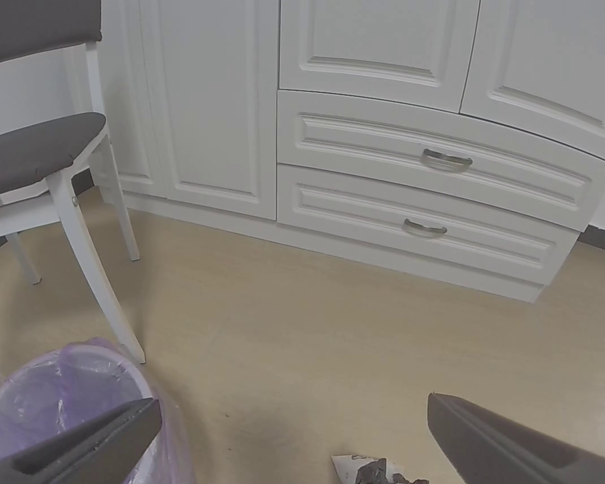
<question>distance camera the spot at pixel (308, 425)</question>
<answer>18.2 inches</answer>
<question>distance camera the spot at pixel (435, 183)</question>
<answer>25.1 inches</answer>
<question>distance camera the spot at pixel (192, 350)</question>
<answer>22.5 inches</answer>
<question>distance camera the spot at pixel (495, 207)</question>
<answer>24.3 inches</answer>
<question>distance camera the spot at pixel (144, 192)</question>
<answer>37.4 inches</answer>
